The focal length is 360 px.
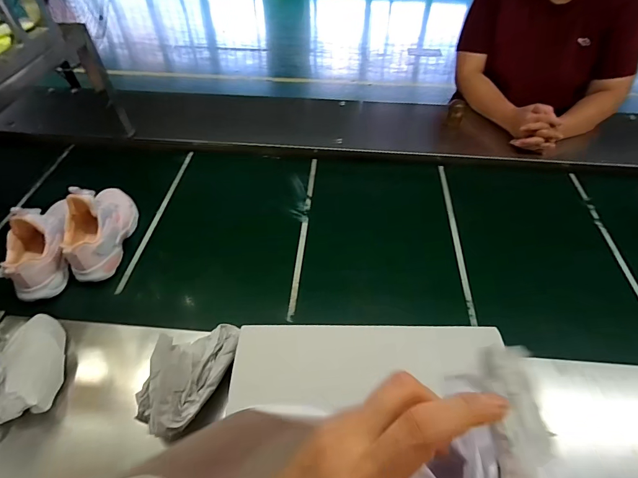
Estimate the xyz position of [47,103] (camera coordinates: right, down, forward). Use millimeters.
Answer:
(-868, -433, 1143)

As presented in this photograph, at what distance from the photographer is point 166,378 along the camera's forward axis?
0.423 m

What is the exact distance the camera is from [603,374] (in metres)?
0.533

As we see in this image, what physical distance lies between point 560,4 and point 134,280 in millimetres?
1130

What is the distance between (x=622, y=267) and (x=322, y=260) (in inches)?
22.86

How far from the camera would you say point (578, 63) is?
0.892m

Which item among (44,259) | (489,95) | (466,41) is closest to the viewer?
(44,259)

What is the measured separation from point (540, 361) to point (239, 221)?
1.947 ft

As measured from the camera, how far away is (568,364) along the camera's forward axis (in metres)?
0.534

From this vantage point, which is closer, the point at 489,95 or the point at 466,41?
the point at 489,95

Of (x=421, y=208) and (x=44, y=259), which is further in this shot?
(x=421, y=208)

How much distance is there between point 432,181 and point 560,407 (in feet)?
1.651

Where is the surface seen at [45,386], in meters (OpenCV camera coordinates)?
(-0.366, 0.197, 0.479)

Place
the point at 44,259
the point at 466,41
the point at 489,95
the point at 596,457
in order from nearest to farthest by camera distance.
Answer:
the point at 596,457, the point at 44,259, the point at 489,95, the point at 466,41

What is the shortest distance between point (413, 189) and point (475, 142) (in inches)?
11.31

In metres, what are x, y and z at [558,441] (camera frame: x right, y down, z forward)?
(0.332, 0.281, 0.494)

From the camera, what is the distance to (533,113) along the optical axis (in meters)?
0.820

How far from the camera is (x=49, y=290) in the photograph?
0.619 m

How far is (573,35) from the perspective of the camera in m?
0.868

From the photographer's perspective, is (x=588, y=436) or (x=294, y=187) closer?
(x=588, y=436)

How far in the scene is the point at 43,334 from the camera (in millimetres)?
516

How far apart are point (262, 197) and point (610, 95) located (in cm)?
91.4

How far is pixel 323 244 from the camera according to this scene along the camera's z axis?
2.315 ft
